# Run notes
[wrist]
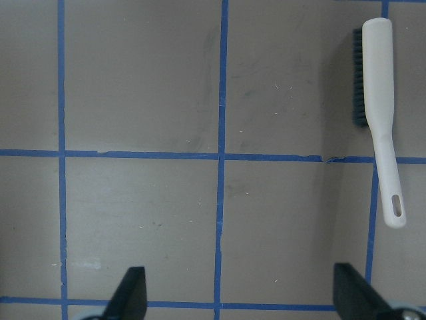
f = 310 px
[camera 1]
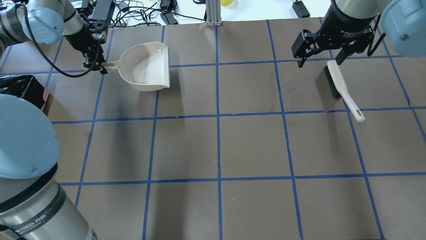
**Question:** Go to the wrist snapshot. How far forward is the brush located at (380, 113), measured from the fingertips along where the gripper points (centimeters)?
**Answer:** About 26.3 cm, forward only.

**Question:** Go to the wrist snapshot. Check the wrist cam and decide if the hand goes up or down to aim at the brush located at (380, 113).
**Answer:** Shift up, then it points at the brush located at (380, 113).

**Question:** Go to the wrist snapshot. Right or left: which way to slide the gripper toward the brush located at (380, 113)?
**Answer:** Right.

